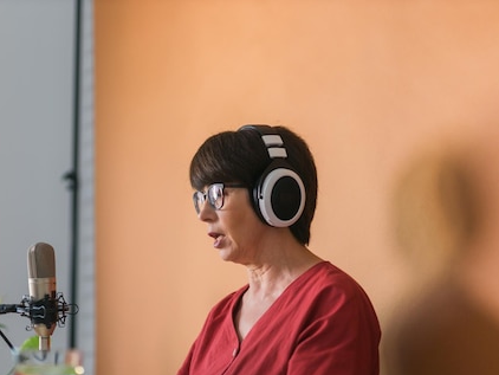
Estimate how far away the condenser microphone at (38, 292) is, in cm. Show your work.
Edges: (40, 242), (45, 351)
Real span across the view ≈ 18.5 cm
Apparent span = √((45 − 40)² + (351 − 242)²) = 109 px
Focal length ≈ 1750 px
Distance = focal length × real span / apparent span = 1750 × 18.5 / 109 = 297.0 cm
